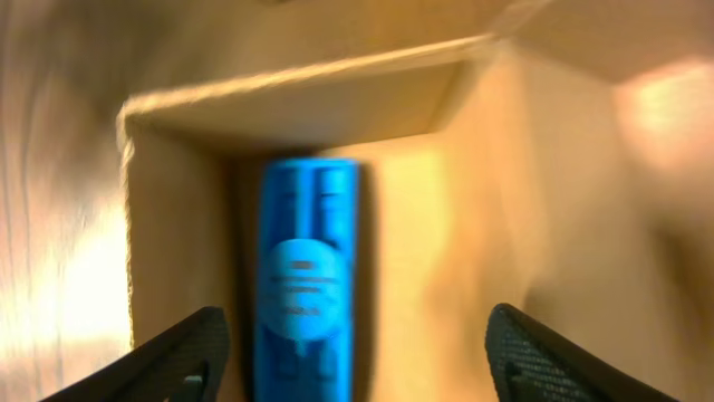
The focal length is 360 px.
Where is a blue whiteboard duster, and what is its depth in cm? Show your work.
Position in the image: (308, 202)
Edges: (258, 278), (352, 282)
Size in pixels = sqrt((352 - 258)^2 + (282 - 278)^2) = 94 px
Real size ≈ 5.2 cm
Depth = focal length * real size / size in pixels = 360 * 5.2 / 94 = 19.9 cm
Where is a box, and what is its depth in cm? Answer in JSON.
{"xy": [454, 165], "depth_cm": 21.6}
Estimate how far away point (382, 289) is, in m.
0.22
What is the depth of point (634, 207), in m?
0.21
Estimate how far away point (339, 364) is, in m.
0.19
